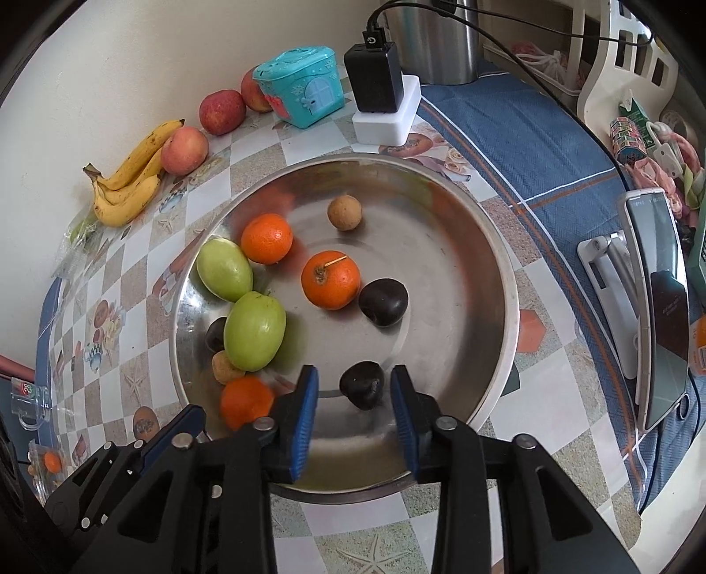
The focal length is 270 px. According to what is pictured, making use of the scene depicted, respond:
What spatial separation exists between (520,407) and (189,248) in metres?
0.318

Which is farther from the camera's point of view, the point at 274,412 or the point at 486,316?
the point at 486,316

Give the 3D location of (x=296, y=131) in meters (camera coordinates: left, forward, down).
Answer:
(0.065, 0.269, -0.203)

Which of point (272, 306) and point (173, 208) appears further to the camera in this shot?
point (173, 208)

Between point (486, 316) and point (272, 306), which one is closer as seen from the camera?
point (486, 316)

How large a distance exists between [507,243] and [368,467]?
173 millimetres

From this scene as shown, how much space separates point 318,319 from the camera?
184mm

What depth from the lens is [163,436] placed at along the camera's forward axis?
0.349 ft

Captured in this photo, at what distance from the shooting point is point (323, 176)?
19.8 centimetres

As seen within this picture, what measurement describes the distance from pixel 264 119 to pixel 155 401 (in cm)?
37.5

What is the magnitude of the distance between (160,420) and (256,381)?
0.457ft

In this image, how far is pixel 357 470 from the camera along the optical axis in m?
0.131

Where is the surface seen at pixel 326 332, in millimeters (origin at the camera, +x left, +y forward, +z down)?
(17, 179, 19)

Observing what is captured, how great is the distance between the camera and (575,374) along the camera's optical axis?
128mm

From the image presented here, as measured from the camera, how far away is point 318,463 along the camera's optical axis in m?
0.141

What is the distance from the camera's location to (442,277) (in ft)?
0.559

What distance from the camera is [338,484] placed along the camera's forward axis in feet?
0.396

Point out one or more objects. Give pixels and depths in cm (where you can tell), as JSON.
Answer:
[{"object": "stand", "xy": [610, 305]}, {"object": "blurred orange", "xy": [246, 402], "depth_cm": 13.7}, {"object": "steel plate", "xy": [512, 283], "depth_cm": 12.7}, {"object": "dark plum", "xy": [363, 384], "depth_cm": 14.0}]
